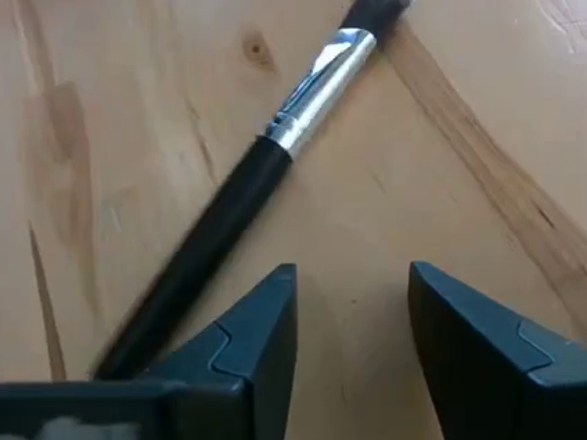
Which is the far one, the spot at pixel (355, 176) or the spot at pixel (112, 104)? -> The spot at pixel (112, 104) is the farther one.
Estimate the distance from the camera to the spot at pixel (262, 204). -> The camera is 12.5 cm from the spot at pixel (262, 204).
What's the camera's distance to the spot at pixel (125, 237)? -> Maybe 13.0 cm.
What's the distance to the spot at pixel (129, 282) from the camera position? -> 12.5 cm from the camera.
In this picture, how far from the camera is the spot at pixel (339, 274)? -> Somewhere near 11.5 cm.
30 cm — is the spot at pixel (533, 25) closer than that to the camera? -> yes
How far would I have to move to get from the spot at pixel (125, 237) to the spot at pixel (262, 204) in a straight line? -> Looks like 4.0 cm.
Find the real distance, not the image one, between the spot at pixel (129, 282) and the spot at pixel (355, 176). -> I'd say 6.8 cm.
